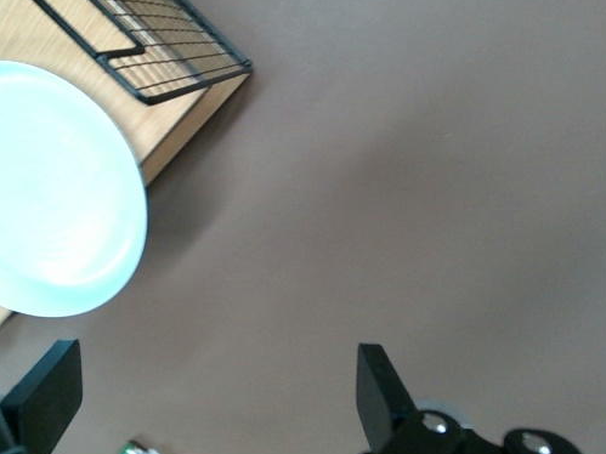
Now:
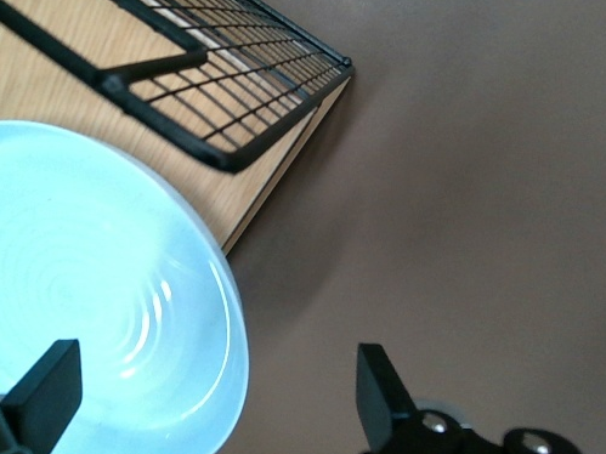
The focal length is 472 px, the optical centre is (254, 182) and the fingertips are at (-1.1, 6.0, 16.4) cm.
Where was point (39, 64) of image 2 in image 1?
[37, 30]
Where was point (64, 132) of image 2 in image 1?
[50, 75]
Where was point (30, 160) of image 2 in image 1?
[21, 90]
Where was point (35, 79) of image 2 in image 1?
[33, 38]
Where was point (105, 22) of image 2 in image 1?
[86, 13]
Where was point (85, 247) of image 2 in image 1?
[49, 152]
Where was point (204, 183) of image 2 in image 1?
[133, 123]
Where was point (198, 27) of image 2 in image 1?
[145, 29]
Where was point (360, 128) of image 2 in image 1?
[249, 112]
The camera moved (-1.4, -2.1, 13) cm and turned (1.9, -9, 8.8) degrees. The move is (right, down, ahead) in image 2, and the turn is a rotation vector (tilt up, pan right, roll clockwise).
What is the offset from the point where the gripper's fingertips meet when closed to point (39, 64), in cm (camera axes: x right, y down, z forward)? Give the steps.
In image 1: (37, 30)
Lens distortion: small
Corrected for the turn = (37, 30) rotated by (-1.9, 9, -8.8) degrees = (105, 83)
Parallax in x = 105 − 39 = 66 px
Pixels from centre = 105 − 254 = -149 px
Depth = (focal length × move right − pixels from centre × move ahead) ÷ parallax = (472 × (-1.4) − (-149) × 13) ÷ 66 = (-660.8 − (-1937)) ÷ 66 = 1276.2 ÷ 66 = 19.3 cm
Right of the camera = (x − centre x) × depth ÷ focal length = (39 − 254) × 19.3 ÷ 472 = -8.8 cm
Down from the camera = (y − centre y) × depth ÷ focal length = (64 − 182) × 19.3 ÷ 472 = -4.8 cm
Offset = (right, down, depth) − fingertips = (-8.8, -4.8, 19.3) − (-1.1, 6.0, 16.4) = (-7.7, -10.8, 2.9) cm
Between the fingers? no
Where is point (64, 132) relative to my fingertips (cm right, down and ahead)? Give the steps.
In image 1: (50, 75)
Lens distortion: small
Corrected for the turn = (50, 75) rotated by (-1.9, 9, -8.8) degrees = (122, 122)
Parallax in x = 122 − 64 = 58 px
Pixels from centre = 122 − 254 = -132 px
Depth = (focal length × move right − pixels from centre × move ahead) ÷ parallax = (472 × (-1.4) − (-132) × 13) ÷ 58 = (-660.8 − (-1716)) ÷ 58 = 1055.2 ÷ 58 = 18.2 cm
Right of the camera = (x − centre x) × depth ÷ focal length = (64 − 254) × 18.2 ÷ 472 = -7.3 cm
Down from the camera = (y − centre y) × depth ÷ focal length = (132 − 182) × 18.2 ÷ 472 = -1.9 cm
Offset = (right, down, depth) − fingertips = (-7.3, -1.9, 18.2) − (-1.1, 6.0, 16.4) = (-6.2, -7.9, 1.8) cm
Between the fingers? no
